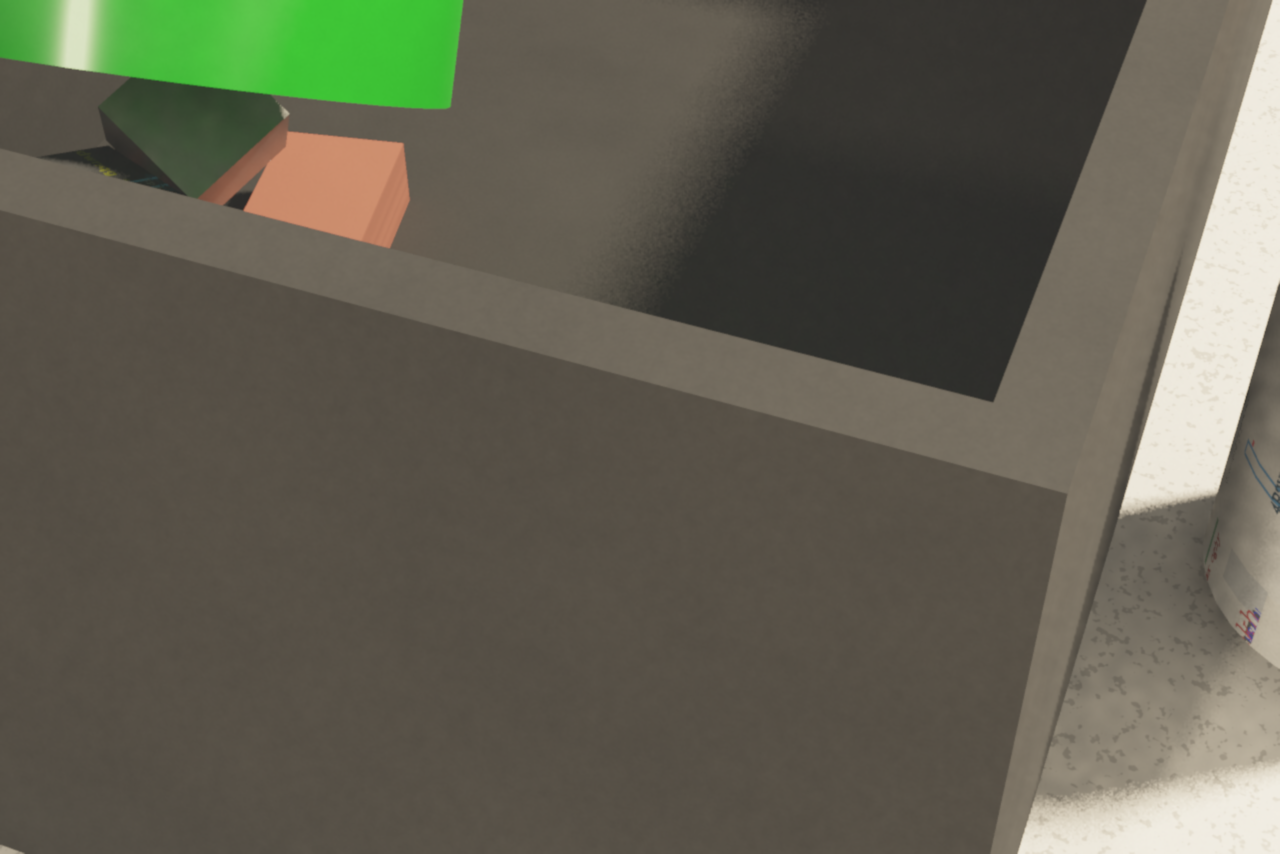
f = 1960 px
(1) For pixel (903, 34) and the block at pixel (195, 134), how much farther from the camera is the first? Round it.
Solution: 12 cm
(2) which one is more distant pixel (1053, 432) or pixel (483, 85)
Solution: Pixel (483, 85)
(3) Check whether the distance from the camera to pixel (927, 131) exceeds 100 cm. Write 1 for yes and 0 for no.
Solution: 0
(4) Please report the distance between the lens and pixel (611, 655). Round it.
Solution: 26 cm
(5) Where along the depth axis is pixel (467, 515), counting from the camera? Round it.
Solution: 26 cm
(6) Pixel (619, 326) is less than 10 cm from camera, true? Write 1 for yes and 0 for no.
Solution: 0
